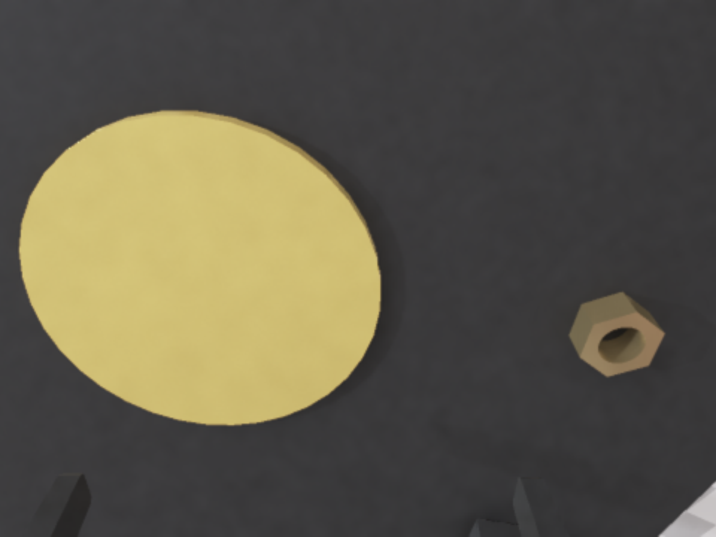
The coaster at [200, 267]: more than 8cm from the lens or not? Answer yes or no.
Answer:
Yes
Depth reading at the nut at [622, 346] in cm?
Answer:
17.0cm
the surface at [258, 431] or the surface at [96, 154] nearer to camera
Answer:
The surface at [96, 154]
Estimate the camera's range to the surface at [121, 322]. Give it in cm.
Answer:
16.8cm
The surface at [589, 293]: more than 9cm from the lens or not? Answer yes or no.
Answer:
Yes
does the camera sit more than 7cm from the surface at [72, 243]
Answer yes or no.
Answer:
Yes
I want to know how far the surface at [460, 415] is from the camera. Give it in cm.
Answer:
19.0cm
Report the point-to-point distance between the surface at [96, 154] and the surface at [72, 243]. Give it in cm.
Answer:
2.8cm
